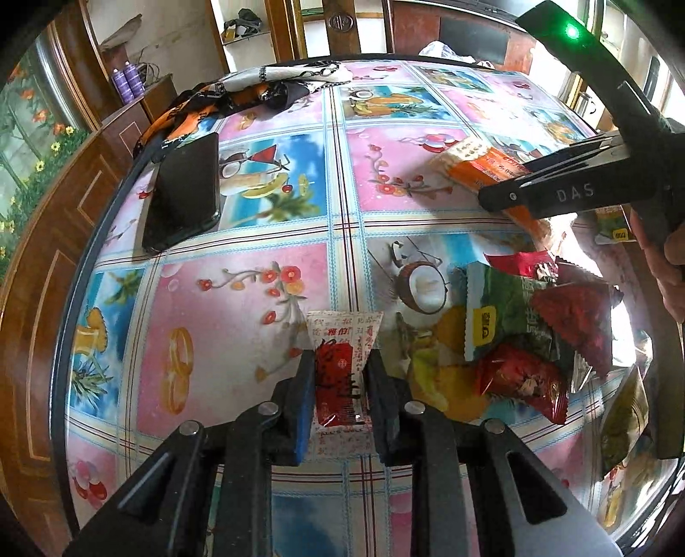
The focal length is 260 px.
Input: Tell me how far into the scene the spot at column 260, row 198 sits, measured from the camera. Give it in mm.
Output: Roughly 188 mm.
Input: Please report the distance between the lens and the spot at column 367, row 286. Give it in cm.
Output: Roughly 14.7 cm from the viewpoint.
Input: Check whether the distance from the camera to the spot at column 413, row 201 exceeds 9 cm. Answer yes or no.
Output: yes
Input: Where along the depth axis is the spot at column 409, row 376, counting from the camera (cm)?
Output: Close to 12.3 cm.
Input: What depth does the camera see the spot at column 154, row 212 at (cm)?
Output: Roughly 18.5 cm.
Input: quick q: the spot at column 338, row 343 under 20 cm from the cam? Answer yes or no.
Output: yes
